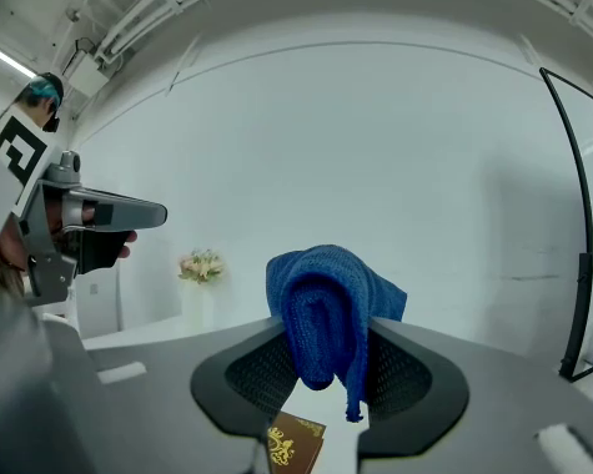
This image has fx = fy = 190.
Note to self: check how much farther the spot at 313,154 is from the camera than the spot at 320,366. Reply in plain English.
Around 56.3 cm, I think.
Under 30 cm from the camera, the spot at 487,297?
No.
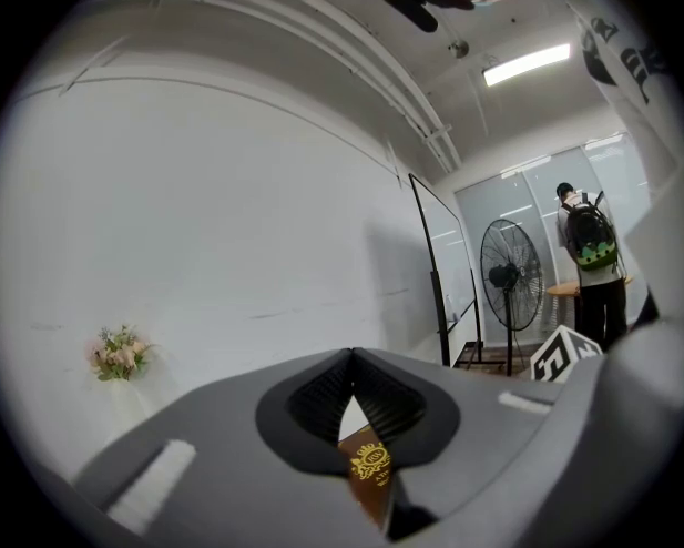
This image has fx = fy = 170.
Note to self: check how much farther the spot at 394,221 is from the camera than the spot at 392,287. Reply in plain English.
Around 18.0 cm, I think.
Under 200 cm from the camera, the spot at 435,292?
Yes.
